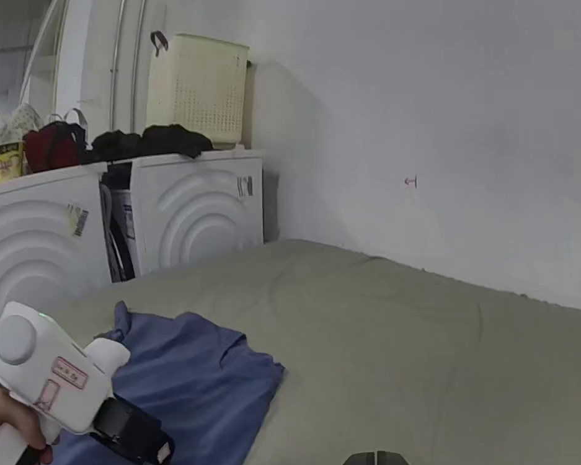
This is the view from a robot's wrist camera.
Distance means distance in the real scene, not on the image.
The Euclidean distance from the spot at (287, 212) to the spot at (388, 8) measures 93 cm.
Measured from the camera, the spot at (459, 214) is 102 cm away.
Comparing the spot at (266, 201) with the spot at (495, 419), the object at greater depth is the spot at (266, 201).
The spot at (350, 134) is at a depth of 129 cm.
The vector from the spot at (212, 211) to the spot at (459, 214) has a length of 85 cm.
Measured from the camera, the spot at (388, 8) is 110 cm away.
